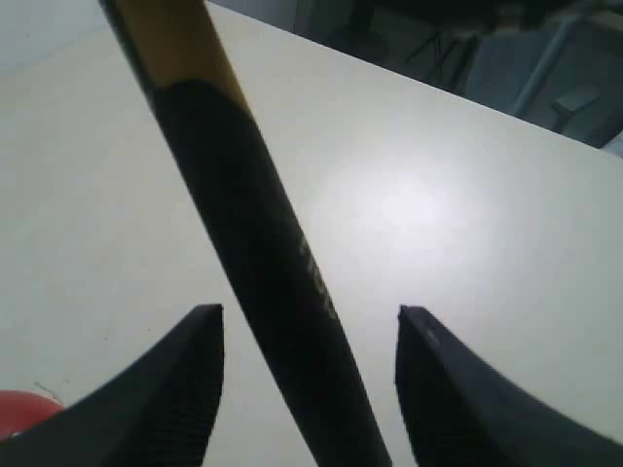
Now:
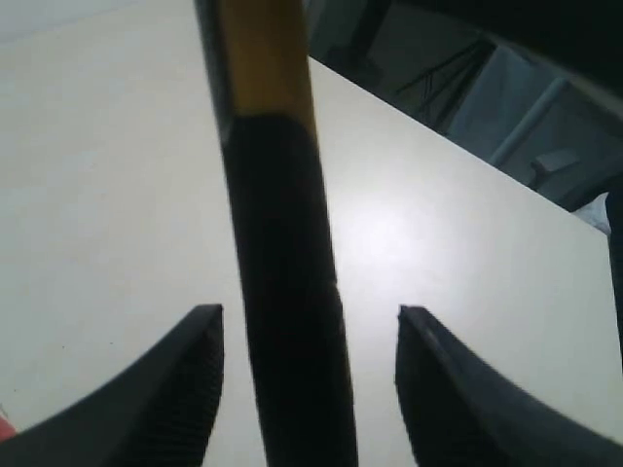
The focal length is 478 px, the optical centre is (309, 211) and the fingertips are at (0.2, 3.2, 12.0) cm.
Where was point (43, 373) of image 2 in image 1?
[87, 362]
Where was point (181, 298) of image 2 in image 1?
[204, 291]
